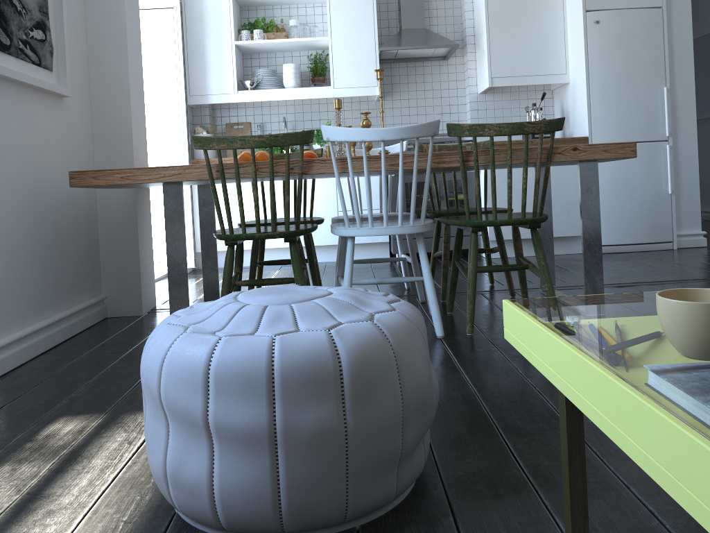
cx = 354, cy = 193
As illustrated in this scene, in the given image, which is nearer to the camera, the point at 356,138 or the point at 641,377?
the point at 356,138

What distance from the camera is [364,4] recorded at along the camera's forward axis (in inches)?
196

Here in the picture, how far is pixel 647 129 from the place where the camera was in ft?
14.9

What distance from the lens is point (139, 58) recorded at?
3.27 metres

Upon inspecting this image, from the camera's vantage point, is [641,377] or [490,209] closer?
[490,209]

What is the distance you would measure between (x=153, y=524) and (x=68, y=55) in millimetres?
2360

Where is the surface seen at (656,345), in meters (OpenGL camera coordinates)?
(3.42, -1.71, -6.91)

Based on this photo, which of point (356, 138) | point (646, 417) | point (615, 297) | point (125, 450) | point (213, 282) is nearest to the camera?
point (646, 417)

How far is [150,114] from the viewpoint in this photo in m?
13.6

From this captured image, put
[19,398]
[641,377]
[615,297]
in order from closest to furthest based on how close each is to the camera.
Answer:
[19,398], [615,297], [641,377]

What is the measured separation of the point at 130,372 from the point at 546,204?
6.95 feet

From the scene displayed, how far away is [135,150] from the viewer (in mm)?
3129

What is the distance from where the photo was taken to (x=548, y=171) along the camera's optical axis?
2399mm

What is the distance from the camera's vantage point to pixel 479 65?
514 centimetres

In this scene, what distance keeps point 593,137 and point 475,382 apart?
10.6 ft

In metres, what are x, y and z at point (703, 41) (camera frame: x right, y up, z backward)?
(3.88, 1.69, -6.80)

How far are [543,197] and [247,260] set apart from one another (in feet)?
9.90

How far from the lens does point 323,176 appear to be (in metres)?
2.64

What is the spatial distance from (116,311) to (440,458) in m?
2.26

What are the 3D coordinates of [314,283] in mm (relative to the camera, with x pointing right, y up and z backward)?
(-202, -448, -3047)

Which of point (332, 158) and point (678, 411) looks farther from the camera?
point (678, 411)

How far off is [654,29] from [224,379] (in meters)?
4.55

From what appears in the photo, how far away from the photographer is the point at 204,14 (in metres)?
4.95
